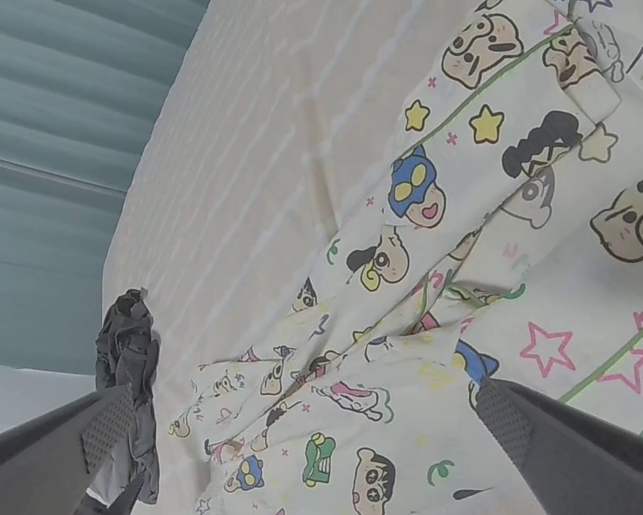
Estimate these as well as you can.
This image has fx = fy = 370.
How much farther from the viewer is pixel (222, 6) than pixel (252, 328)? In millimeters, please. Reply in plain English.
Compared with pixel (252, 328), pixel (222, 6) is farther from the lens by 417 mm.

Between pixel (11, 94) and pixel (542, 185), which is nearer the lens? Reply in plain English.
For pixel (542, 185) versus pixel (11, 94), closer to the camera is pixel (542, 185).

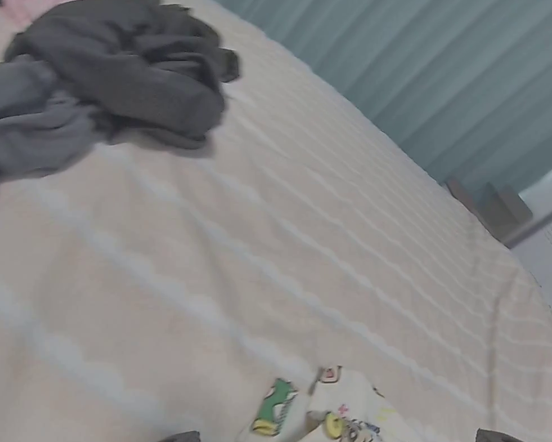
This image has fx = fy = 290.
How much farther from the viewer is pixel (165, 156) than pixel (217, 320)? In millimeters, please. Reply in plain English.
Compared with pixel (217, 320), pixel (165, 156) is farther from the lens by 99 mm.

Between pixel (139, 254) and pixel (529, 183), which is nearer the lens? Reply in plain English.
For pixel (529, 183) versus pixel (139, 254), closer to the camera is pixel (139, 254).

